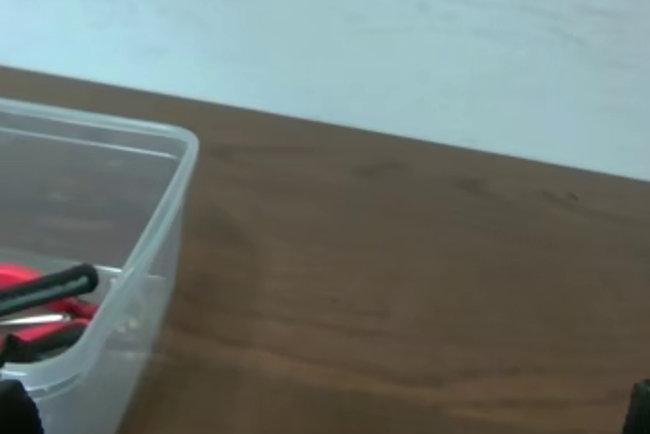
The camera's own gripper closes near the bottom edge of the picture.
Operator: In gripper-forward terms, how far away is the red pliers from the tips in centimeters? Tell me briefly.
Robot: 17.0 centimeters more.
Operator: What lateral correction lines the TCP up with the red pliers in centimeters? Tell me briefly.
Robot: It comes to 13.6 centimeters to the left.
